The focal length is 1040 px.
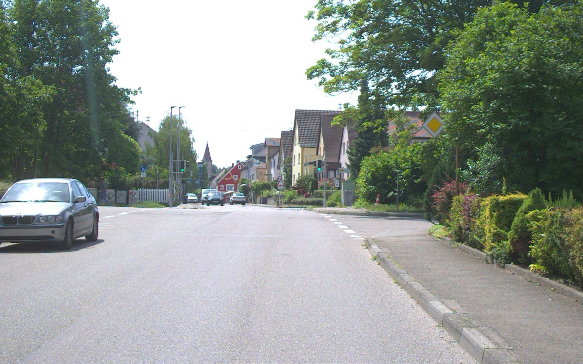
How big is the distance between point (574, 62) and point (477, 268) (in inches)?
188

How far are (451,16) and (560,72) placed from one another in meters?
26.2

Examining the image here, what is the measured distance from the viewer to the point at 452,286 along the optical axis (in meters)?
12.6

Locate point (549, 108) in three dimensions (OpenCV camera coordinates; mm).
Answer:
(4242, -1131, 16963)

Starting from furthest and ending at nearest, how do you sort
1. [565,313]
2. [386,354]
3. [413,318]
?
1. [413,318]
2. [565,313]
3. [386,354]

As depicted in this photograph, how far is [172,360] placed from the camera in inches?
327

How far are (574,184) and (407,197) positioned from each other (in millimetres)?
34454

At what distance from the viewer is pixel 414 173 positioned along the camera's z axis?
5058 cm

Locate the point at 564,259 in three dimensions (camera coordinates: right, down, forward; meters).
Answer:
(3.08, 0.90, 11.66)

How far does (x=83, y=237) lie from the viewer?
20.7m

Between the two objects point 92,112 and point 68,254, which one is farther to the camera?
point 92,112

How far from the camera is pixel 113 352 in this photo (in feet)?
28.5

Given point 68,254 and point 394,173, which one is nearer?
point 68,254

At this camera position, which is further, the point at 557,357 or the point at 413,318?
the point at 413,318

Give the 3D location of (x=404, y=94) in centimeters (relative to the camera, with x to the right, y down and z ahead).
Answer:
(509, -371, 4621)

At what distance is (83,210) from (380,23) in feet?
79.6

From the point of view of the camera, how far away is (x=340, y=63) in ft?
144

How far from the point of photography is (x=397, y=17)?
4513 centimetres

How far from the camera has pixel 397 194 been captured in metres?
51.2

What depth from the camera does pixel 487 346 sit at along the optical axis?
836cm

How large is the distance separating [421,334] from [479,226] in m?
8.21

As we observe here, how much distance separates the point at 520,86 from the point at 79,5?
51625mm

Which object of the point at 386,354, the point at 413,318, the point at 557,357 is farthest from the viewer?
the point at 413,318
